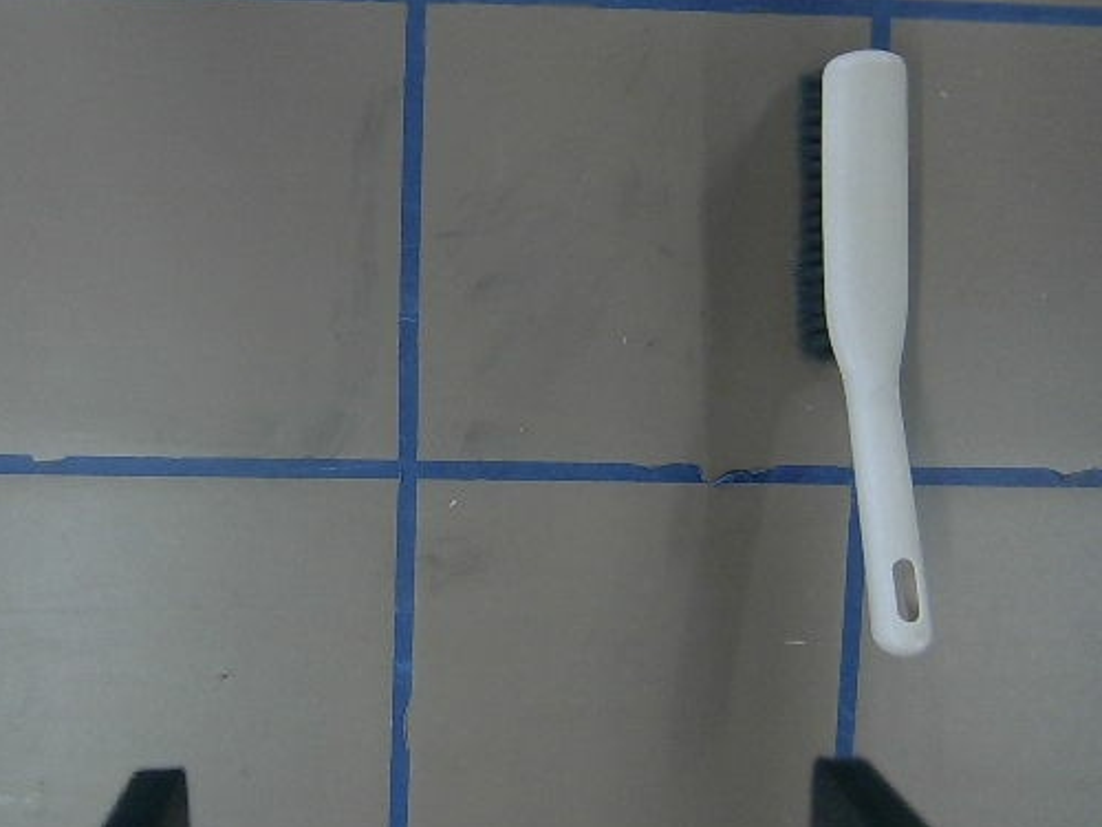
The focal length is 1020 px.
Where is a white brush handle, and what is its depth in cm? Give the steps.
Pixel: (862, 91)
Opposite edges: (859, 51), (887, 651)
Apparent span = sqrt((887 - 859)**2 + (651 - 51)**2) = 601 px
Actual span ~ 28.1 cm
Distance = focal length * actual span / apparent span = 1020 * 28.1 / 601 = 47.7 cm
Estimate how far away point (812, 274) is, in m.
0.53
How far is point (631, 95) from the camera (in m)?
0.52
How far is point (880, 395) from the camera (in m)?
0.48
